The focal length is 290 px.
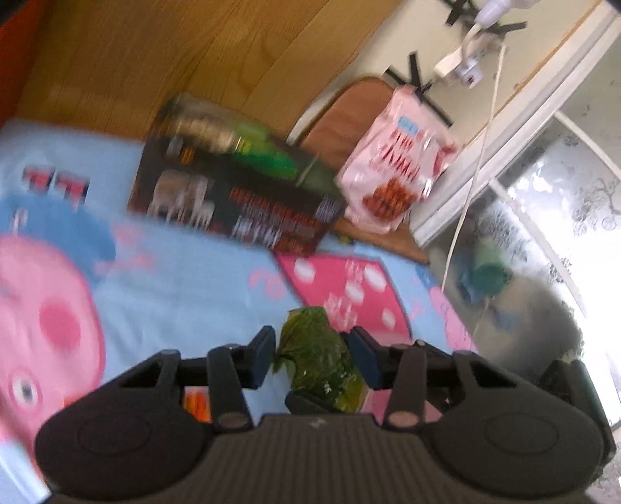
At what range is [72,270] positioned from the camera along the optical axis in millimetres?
146

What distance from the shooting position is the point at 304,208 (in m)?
0.274

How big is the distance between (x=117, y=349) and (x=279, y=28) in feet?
1.232

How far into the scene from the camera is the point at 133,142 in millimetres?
275

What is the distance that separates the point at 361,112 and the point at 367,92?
0.036m

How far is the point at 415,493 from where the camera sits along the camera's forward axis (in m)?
0.037

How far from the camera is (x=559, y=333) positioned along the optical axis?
0.458 m

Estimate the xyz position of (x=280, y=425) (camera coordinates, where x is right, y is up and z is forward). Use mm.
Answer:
(-8, -36, 58)

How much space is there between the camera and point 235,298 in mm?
230

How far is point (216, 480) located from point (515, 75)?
0.803m

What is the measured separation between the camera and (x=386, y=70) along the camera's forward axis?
383mm

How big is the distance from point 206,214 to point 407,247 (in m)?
0.430

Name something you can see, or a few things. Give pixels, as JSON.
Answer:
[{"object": "packet", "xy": [316, 353]}]

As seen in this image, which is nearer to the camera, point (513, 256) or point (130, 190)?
point (130, 190)

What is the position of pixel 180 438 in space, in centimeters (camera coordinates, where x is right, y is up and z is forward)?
(-3.0, -3.8, 5.0)

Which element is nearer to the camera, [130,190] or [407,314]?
[130,190]

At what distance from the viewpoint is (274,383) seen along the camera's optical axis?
0.655ft

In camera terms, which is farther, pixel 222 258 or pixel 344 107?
pixel 344 107
